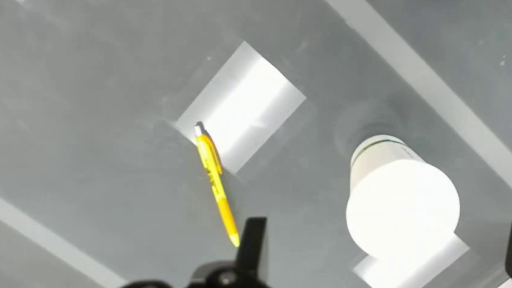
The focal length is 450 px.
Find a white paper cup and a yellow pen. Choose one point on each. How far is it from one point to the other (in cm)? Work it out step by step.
White paper cup: pixel (403, 210), depth ≈ 35.5 cm
Yellow pen: pixel (208, 153), depth ≈ 44.1 cm
Difference across the image ≈ 18.1 cm
Depth difference = 44.1 - 35.5 = 8.6 cm
Total distance = sqrt(difference across the image^2 + depth difference^2) = sqrt(18.1^2 + 8.6^2) = 20.0 cm
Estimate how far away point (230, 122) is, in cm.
43.7
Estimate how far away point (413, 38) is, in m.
0.405
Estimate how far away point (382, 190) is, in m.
0.347
